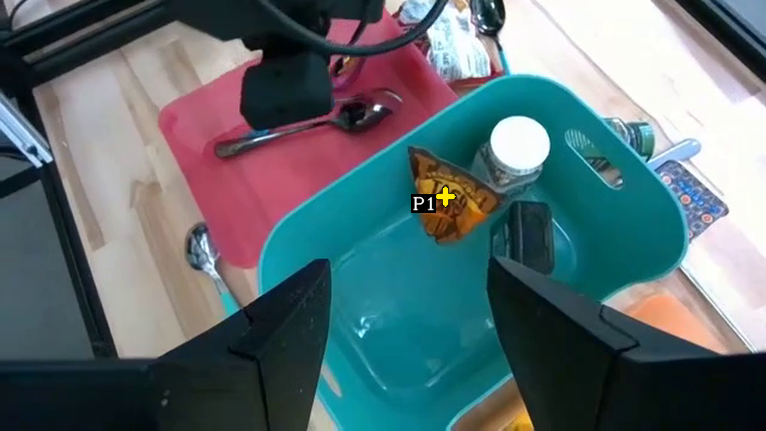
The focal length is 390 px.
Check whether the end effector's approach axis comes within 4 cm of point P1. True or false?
false

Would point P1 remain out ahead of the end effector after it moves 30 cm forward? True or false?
false

